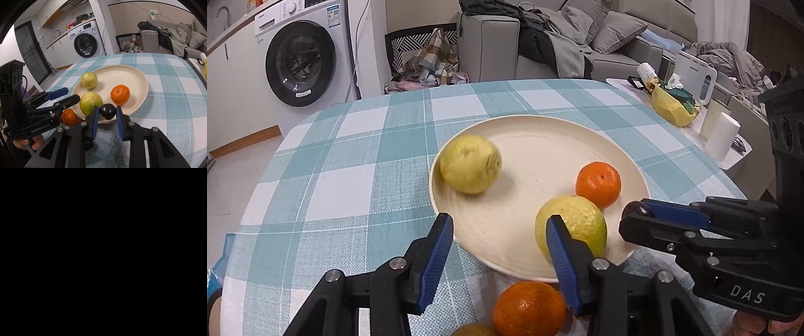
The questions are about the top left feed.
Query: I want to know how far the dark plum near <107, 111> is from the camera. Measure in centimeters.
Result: It's about 11.1 cm away.
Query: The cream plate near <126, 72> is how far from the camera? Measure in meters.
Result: Roughly 0.233 m.
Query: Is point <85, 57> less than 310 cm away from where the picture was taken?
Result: Yes
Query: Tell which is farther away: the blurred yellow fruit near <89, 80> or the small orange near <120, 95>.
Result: The blurred yellow fruit is farther.
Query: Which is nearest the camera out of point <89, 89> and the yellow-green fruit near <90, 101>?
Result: Looks like the yellow-green fruit near <90, 101>.
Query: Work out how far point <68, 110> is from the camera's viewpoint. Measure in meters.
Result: 0.149 m.
